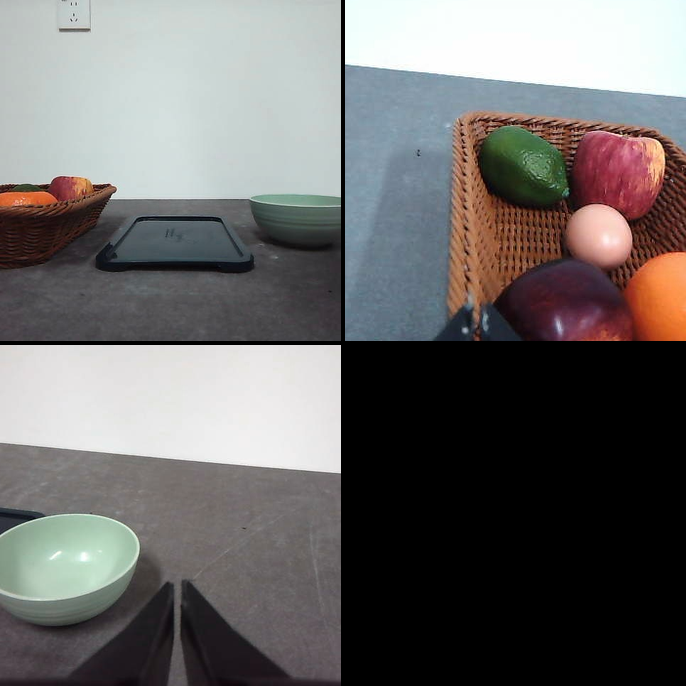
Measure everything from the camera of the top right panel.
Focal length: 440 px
As for the red apple at (619, 171) and the basket at (478, 232), the farther away is the red apple.
Comparing the dark red plum-like fruit at (571, 316) and the egg at (600, 236), the more distant object is the egg.
The longest visible dimension of the green avocado at (524, 166) is 8.2 cm.
As the crow flies, the basket at (478, 232) to the dark red plum-like fruit at (571, 316) is 8.3 cm.
A straight line from the green avocado at (524, 166) to the egg at (600, 236) would be 9.0 cm long.
The span of the green avocado at (524, 166) from edge to edge is 5.8 cm.
